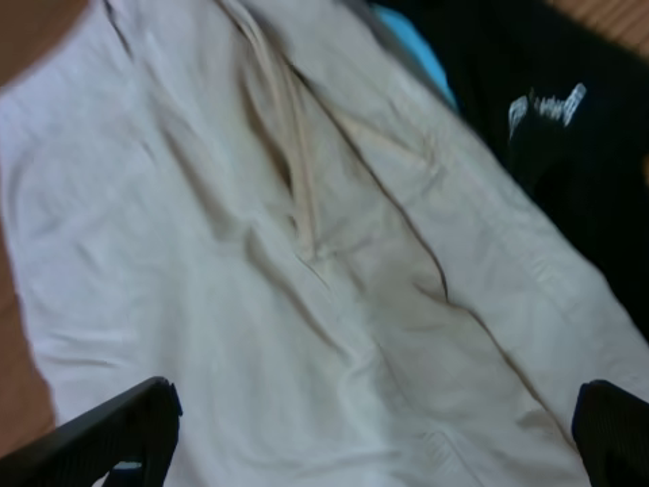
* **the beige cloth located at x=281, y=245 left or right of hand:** left
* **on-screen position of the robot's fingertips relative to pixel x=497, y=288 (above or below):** below
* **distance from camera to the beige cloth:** 20 cm
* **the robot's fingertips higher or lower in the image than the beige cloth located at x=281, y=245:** lower
